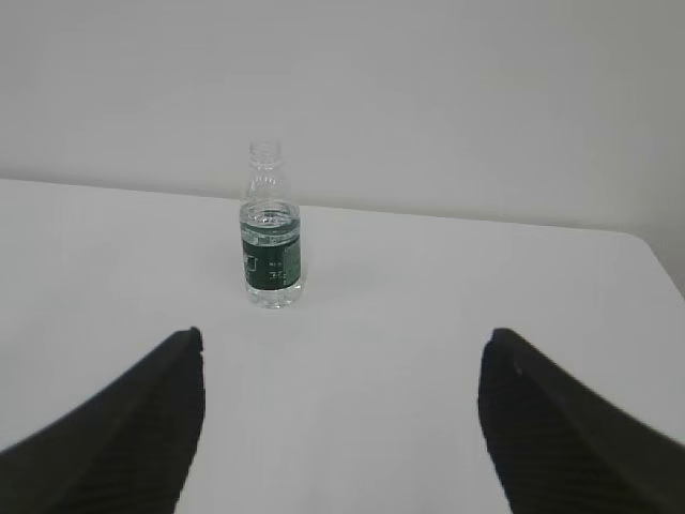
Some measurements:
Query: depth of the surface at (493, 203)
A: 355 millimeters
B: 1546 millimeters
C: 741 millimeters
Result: C: 741 millimeters
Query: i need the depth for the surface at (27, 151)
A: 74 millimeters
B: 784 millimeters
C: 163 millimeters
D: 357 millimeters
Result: B: 784 millimeters
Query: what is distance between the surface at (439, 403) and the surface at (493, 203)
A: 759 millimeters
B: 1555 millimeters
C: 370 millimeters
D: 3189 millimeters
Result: C: 370 millimeters
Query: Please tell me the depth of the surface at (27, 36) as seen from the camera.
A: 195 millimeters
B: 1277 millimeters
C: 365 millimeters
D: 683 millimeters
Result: D: 683 millimeters
